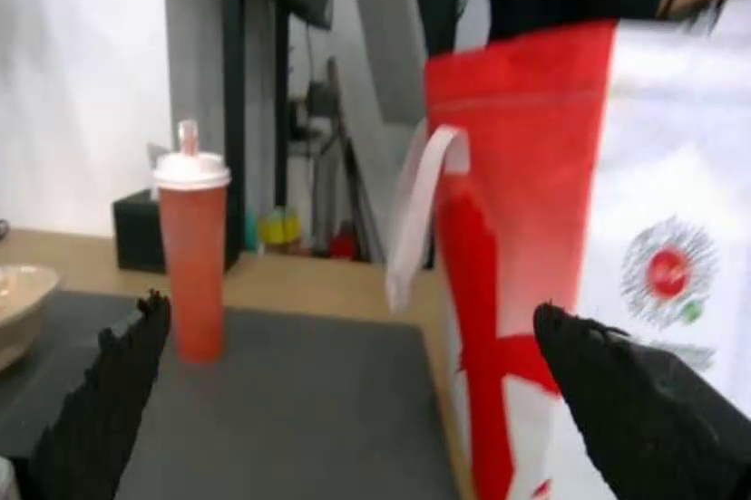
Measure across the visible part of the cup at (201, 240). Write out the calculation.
Real size ≈ 7.0 cm
Opposite edges: (163, 245), (224, 238)
Size in the image = sqrt((224 - 163)^2 + (245 - 238)^2) = 61 px
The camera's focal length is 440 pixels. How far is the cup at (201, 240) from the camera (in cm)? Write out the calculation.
Depth = focal length * real size / size in the image = 440 * 7.0 / 61 = 50.5 cm
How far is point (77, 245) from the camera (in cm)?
91.9
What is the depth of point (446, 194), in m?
0.34
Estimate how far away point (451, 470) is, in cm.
44.0
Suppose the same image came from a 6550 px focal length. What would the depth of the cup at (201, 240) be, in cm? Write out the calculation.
Depth = focal length * real size / size in the image = 6550 * 7.0 / 61 = 751.6 cm
